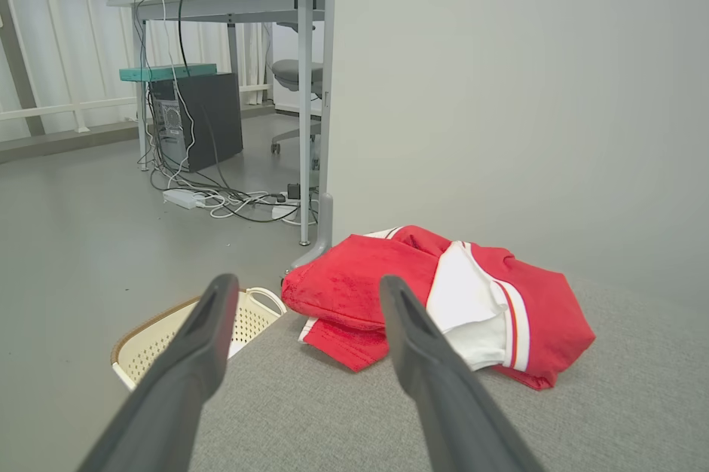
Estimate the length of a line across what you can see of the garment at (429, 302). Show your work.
Real size ≈ 25.1 cm
Endpoints: (282, 288), (584, 318)
Apparent size = √((584 - 282)² + (318 - 288)²) = 303 px
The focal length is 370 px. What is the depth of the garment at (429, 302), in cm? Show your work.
Distance from the camera = focal length · real size / apparent size = 370 · 25.1 / 303 = 30.7 cm
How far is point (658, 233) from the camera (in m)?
0.606
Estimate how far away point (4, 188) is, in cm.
178.9
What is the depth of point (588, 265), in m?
0.691
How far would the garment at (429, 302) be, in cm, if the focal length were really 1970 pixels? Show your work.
Distance from the camera = focal length · real size / apparent size = 1970 · 25.1 / 303 = 163.2 cm
